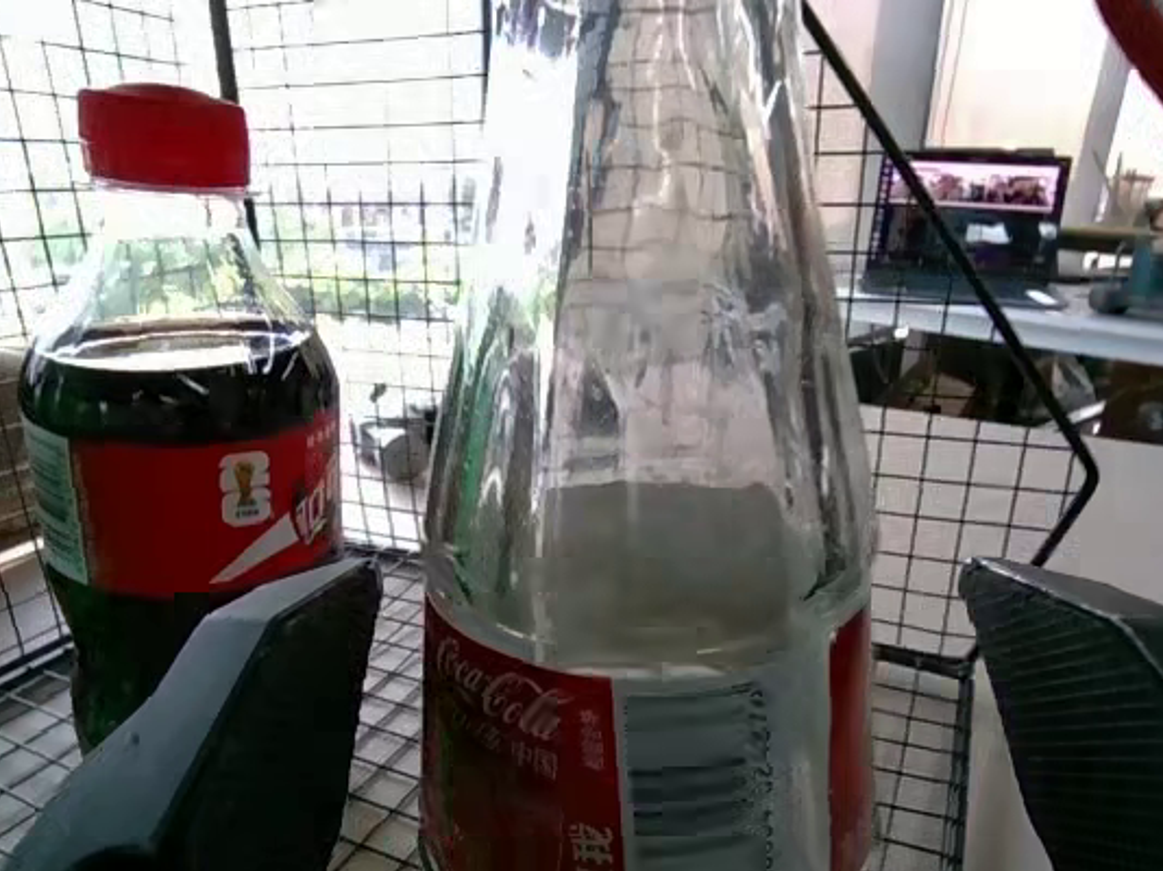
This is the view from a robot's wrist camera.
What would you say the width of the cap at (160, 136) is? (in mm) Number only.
18
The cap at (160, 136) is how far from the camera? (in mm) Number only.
153
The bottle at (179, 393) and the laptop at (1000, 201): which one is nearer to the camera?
bottle
